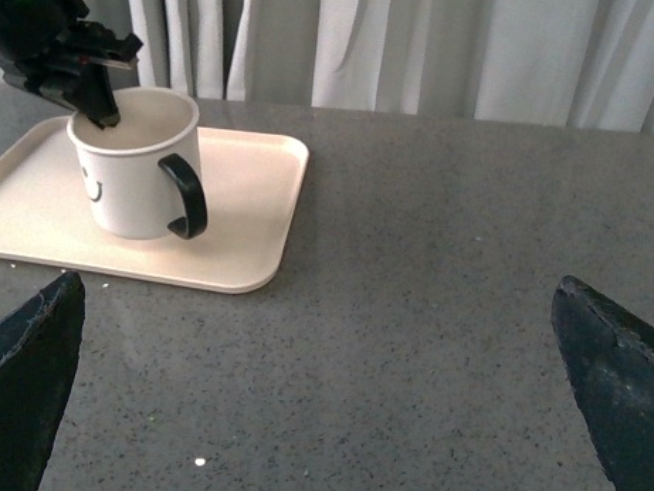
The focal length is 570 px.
Operator: How far laterally do the gripper fingers have to travel to be aligned with the mug at (x=138, y=163), in inches?
Robot: Left by 4.0 in.
Operator: remaining TCP advance to the mug at (x=138, y=163), in inches?
Robot: 10.2 in.
